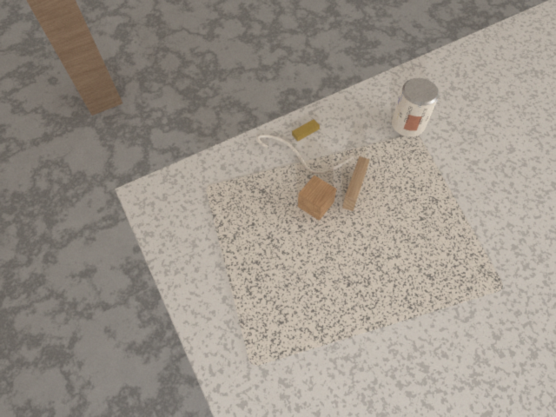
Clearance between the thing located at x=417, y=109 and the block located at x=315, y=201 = 22.8 centimeters
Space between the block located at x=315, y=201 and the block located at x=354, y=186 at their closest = 2.0 centimeters
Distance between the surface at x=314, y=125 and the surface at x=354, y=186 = 19.9 centimeters
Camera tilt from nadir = 29°
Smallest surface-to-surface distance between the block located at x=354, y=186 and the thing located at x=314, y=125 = 13.3 centimeters
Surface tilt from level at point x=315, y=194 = 0°
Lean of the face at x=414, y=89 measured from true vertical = 90°
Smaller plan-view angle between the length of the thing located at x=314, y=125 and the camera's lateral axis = 34°
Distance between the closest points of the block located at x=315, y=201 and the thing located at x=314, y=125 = 12.7 centimeters
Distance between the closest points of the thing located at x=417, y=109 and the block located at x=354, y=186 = 12.8 centimeters
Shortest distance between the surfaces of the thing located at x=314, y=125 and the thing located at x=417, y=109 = 16.1 centimeters
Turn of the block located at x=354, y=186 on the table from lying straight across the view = 69°
